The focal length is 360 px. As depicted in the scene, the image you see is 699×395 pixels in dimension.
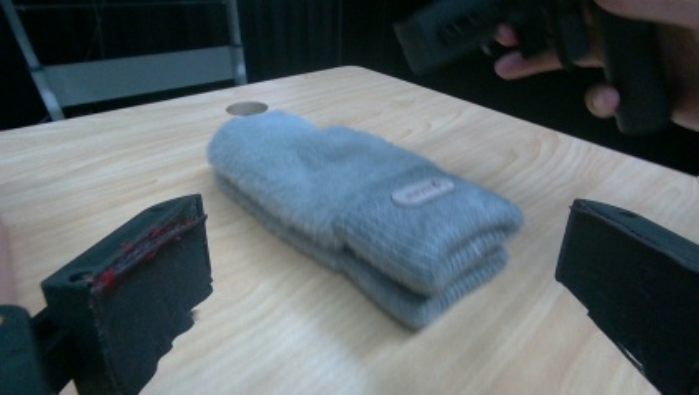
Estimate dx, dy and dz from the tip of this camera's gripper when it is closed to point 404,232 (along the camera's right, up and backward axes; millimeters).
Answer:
(16, -9, -54)

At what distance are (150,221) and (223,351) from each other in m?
0.122

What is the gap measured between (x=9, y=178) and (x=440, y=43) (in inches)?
13.79

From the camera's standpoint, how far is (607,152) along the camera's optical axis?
37.4 centimetres

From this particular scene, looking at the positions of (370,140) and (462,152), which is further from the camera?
(462,152)

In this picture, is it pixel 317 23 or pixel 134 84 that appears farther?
pixel 317 23

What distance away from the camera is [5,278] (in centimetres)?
19.3

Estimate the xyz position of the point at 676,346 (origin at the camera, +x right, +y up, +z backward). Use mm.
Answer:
(59, -27, -64)

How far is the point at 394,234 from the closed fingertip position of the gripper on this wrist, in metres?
0.056

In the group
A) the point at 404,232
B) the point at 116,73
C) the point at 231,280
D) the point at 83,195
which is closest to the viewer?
the point at 404,232

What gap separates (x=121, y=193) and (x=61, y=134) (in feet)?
0.519

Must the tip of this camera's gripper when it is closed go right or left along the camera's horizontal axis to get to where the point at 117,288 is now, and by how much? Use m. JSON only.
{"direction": "left", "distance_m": 0.048}

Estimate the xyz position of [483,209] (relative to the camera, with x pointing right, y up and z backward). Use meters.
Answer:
(0.067, -0.006, -0.179)

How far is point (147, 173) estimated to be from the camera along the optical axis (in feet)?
1.003

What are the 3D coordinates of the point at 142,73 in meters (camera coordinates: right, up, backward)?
(-0.822, 0.496, -1.411)

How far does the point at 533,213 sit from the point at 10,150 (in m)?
0.467

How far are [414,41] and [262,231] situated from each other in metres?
0.155

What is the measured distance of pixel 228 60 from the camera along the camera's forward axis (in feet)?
5.131

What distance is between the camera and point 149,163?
320 mm

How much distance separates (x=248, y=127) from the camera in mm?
255

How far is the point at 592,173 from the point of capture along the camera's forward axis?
1.094 ft

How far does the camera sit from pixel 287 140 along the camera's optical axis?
23.8 cm

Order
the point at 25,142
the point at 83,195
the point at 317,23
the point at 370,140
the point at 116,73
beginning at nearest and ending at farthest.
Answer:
the point at 370,140 → the point at 83,195 → the point at 25,142 → the point at 116,73 → the point at 317,23

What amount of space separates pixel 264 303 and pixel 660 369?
0.169 metres

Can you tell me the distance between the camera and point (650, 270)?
6.8 cm

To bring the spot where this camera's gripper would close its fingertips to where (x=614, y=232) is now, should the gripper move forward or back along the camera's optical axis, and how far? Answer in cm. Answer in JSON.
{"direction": "back", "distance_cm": 3.8}

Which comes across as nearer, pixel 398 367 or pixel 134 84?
pixel 398 367
